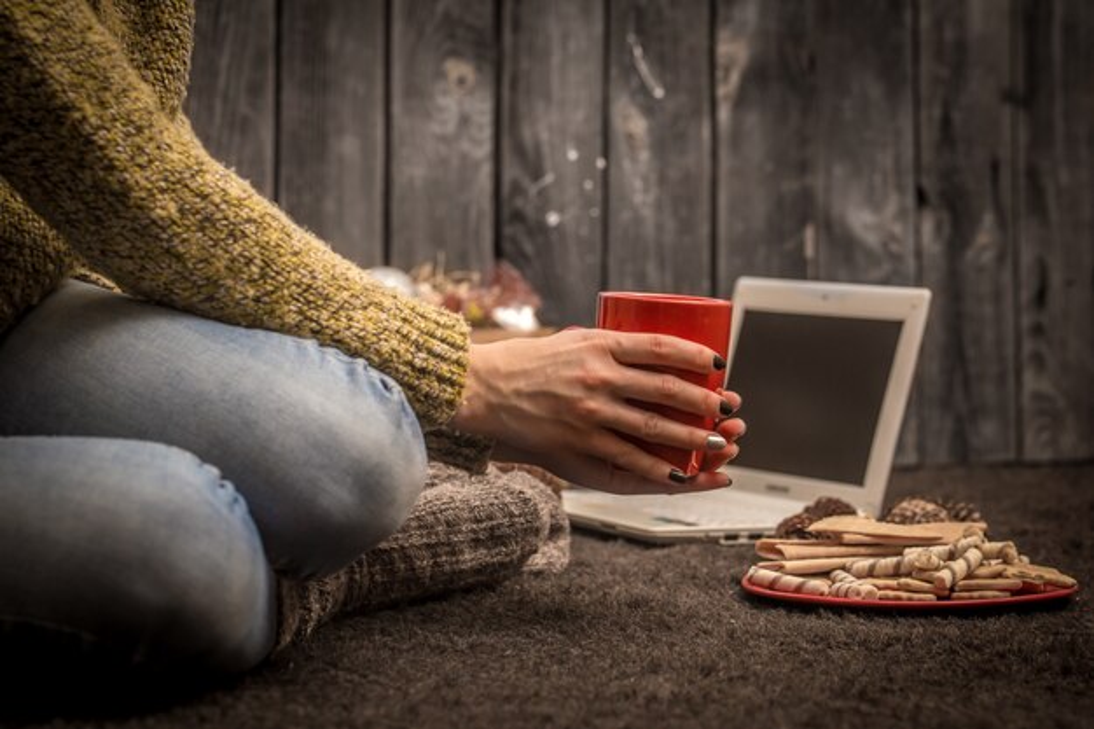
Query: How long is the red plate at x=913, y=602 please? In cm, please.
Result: 22.7 centimetres.
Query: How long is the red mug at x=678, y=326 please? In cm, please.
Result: 10.9 centimetres.
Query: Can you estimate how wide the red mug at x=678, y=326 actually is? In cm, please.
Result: 7.7 centimetres.
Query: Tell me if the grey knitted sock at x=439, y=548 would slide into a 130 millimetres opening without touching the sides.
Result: Yes.
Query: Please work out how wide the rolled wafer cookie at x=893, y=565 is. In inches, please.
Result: 0.5 inches.
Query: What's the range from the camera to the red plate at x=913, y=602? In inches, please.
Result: 49.7 inches.
